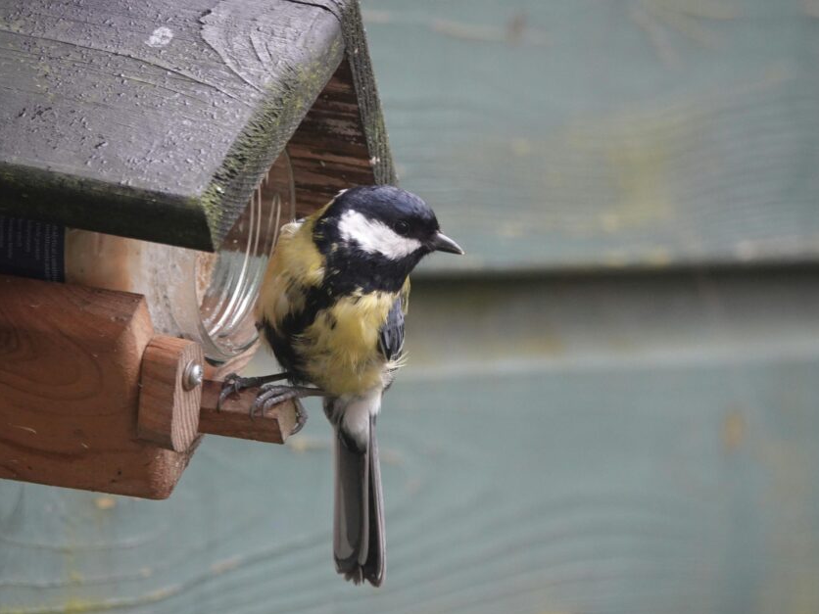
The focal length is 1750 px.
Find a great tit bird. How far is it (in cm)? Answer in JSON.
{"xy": [346, 339], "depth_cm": 55.5}
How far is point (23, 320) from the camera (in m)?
0.44
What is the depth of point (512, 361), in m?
0.69
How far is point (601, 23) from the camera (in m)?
0.67
